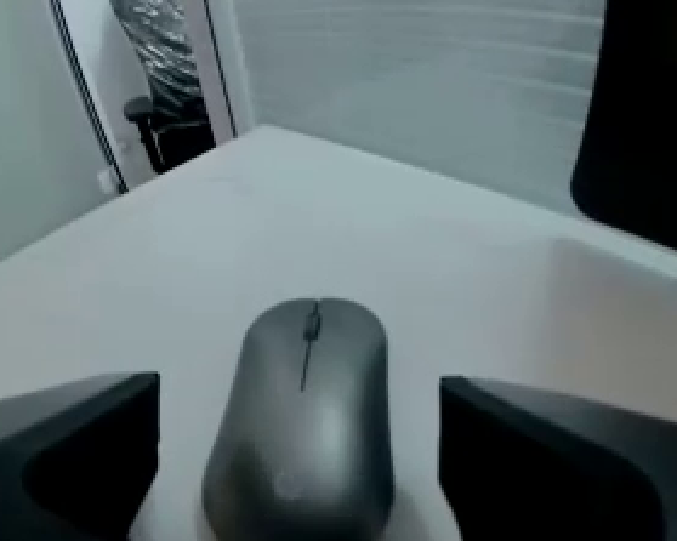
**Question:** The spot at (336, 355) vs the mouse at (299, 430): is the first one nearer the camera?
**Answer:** No.

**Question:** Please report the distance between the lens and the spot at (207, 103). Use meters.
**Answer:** The spot at (207, 103) sits about 0.426 meters away.

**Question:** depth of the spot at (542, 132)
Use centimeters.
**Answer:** Its depth is about 21.3 centimeters.

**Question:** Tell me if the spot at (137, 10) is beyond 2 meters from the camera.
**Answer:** No.

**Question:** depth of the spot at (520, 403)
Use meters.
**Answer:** It's 0.075 meters away.

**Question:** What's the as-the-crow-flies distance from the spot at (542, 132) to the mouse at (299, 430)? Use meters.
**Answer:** Roughly 0.220 meters in a straight line.

